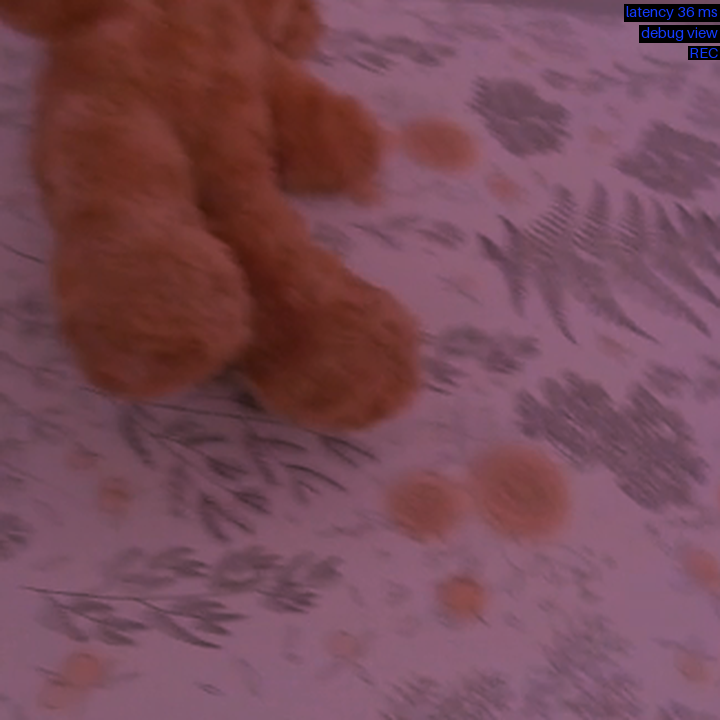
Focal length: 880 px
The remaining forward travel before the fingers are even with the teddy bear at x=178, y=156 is 0.242 m.
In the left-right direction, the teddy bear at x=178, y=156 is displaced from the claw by 0.049 m to the left.
